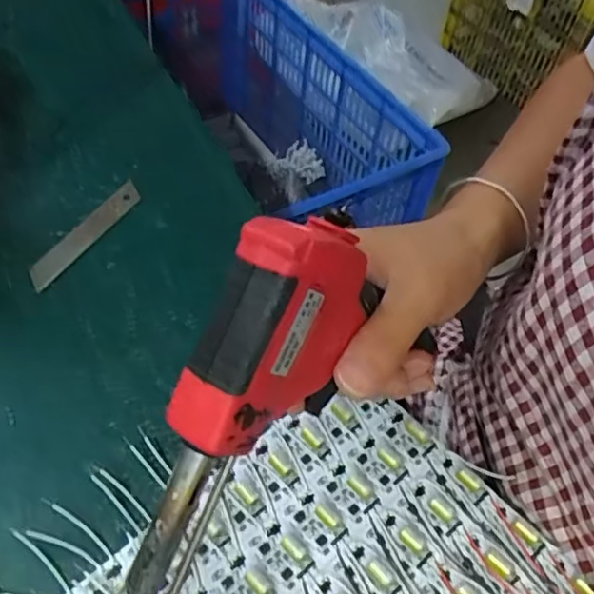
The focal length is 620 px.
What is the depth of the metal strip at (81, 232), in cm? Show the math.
Edges: (31, 283), (135, 187)
Physical size ~ 9.2 cm
Apparent size = sqrt((135 - 31)**2 + (283 - 187)**2) = 142 px
Distance from the camera = focal length * physical size / apparent size = 620 * 9.2 / 142 = 40.2 cm
